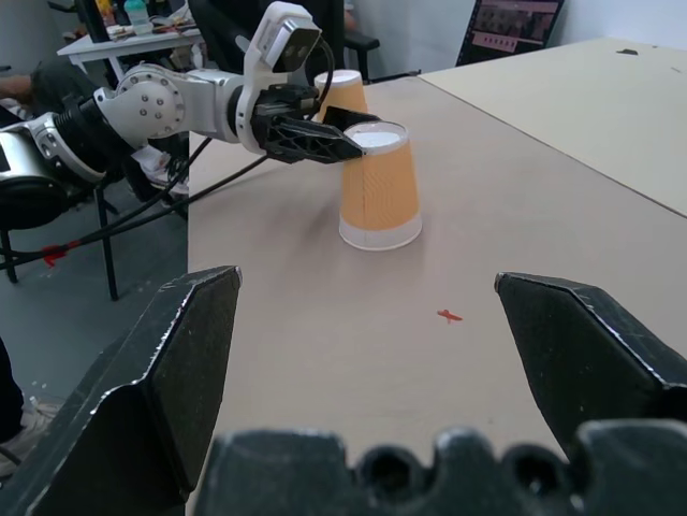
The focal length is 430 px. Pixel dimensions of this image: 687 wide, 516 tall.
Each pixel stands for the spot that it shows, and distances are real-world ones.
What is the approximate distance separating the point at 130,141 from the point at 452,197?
0.978 feet

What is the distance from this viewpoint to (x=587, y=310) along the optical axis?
0.230 feet

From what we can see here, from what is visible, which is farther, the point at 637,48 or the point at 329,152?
the point at 637,48

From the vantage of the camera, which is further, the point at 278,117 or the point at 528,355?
the point at 278,117

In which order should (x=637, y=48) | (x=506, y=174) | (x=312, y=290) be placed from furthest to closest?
(x=637, y=48), (x=506, y=174), (x=312, y=290)

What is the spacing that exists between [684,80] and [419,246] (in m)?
0.52

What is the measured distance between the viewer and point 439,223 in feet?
1.20

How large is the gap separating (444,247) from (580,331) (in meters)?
0.27

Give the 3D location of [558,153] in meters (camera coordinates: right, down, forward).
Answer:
(0.234, -0.109, 0.443)

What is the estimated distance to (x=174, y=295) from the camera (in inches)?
2.88

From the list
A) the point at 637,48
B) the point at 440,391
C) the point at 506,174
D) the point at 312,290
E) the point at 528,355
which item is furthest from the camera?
the point at 637,48

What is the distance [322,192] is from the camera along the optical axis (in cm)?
43.1

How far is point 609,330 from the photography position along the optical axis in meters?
0.07

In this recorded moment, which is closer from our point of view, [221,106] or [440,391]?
[440,391]

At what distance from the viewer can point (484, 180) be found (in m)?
0.41

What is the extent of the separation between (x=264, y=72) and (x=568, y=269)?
0.28 meters

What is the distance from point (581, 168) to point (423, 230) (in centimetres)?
18.7

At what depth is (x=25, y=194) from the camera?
13.56 inches

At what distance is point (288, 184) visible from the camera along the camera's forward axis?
45.4 centimetres

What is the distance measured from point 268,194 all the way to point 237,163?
91 mm

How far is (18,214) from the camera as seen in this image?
353mm

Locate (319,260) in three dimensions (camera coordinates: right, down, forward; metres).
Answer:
(-0.014, 0.003, 0.342)

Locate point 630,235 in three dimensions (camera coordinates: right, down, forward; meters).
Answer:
(0.224, -0.016, 0.320)
